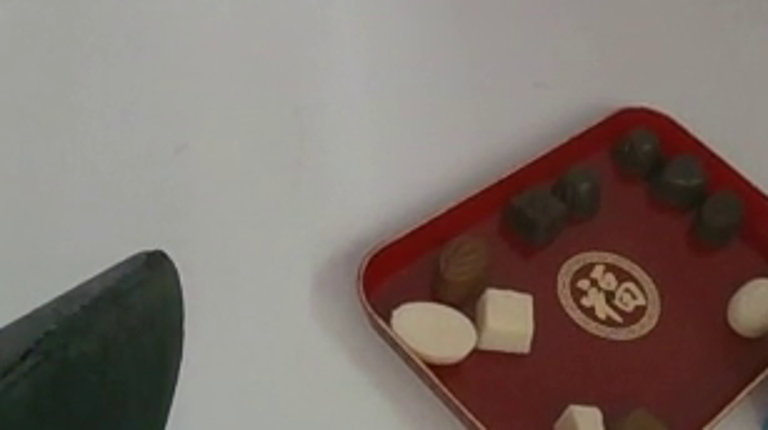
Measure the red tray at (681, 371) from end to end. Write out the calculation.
Physical size ~ 16.6 cm
Opposite edges: (496, 181), (721, 416)
Size in pixels = sqrt((721 - 496)**2 + (416 - 181)**2) = 325 px
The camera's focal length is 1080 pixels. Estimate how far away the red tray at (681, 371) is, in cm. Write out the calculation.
Distance from the camera = focal length * physical size / size in pixels = 1080 * 16.6 / 325 = 55.2 cm
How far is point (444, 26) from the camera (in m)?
0.674
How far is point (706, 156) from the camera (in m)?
0.627
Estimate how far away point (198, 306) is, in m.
0.490
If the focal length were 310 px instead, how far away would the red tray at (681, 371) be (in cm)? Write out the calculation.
Distance from the camera = focal length * physical size / size in pixels = 310 * 16.6 / 325 = 15.8 cm
